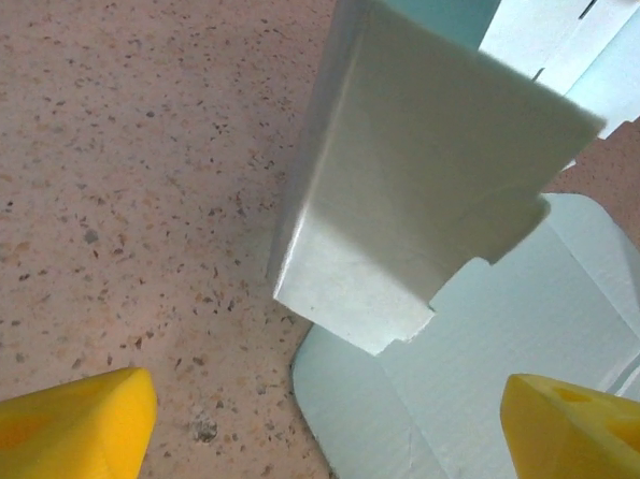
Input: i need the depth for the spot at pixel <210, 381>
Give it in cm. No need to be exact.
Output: 13 centimetres
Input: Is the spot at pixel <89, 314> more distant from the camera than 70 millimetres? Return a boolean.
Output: true
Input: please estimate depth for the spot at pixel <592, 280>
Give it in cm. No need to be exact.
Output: 25 centimetres
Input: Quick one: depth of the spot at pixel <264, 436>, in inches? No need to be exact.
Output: 5 inches
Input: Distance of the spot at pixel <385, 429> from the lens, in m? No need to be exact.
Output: 0.15 metres
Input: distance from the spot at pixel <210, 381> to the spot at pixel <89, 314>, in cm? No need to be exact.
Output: 4 centimetres
